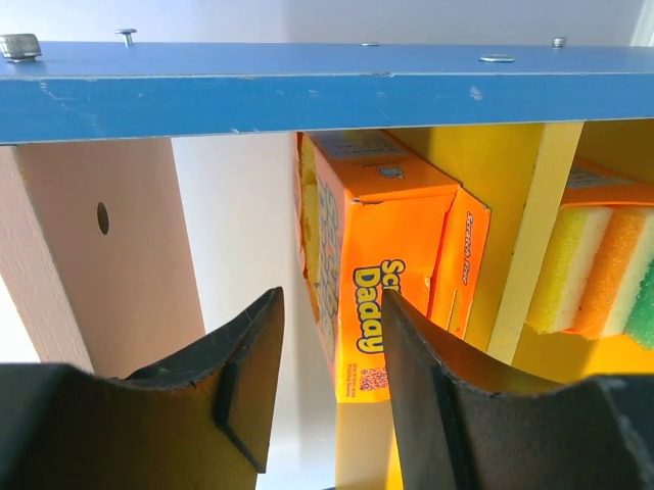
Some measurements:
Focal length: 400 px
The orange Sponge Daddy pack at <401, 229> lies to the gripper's right.
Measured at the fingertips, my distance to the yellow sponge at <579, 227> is 0.119m.
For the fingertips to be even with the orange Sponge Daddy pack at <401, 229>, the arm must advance 0.022m.
